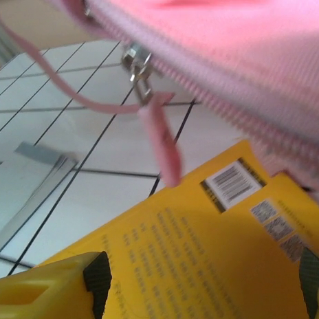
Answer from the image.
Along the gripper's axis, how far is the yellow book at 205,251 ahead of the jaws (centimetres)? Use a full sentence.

The gripper's remaining advance to be level with the yellow book at 205,251 is 6.1 cm.

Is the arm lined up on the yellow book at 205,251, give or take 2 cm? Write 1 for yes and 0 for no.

0

